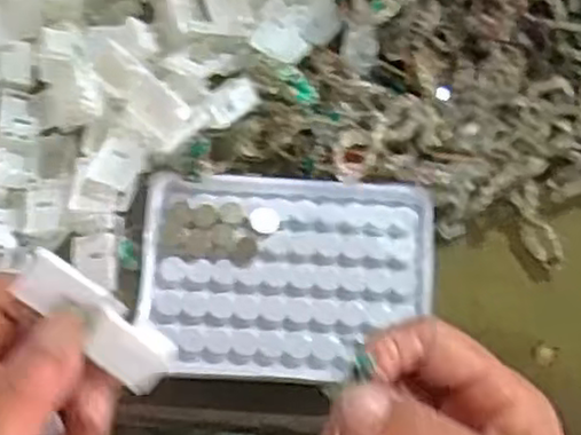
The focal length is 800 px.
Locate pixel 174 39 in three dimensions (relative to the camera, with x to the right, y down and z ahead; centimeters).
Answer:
(-5.7, -8.7, 39.8)

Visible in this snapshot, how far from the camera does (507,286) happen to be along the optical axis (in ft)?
1.234

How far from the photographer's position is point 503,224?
38.7cm

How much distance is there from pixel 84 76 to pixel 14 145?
4.8cm

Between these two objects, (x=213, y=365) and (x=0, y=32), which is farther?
(x=0, y=32)

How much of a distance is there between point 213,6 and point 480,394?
222mm

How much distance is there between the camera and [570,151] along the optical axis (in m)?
0.386

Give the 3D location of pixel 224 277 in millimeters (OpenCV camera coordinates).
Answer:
(-30, 27, 356)

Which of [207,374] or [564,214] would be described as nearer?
[207,374]

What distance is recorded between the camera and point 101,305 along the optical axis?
25.8 cm

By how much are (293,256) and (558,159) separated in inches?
5.43

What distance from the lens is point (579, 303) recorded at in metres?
0.370

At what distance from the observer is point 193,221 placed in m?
0.360

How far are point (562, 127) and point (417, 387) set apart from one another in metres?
0.162

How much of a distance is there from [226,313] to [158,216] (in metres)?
0.055

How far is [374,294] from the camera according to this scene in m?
0.355

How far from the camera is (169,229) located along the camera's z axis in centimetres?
36.2

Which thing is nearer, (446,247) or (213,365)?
(213,365)

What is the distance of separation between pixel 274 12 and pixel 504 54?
113 millimetres

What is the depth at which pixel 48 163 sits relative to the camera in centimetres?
39.0

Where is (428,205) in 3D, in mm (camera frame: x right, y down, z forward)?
(63, -5, 368)
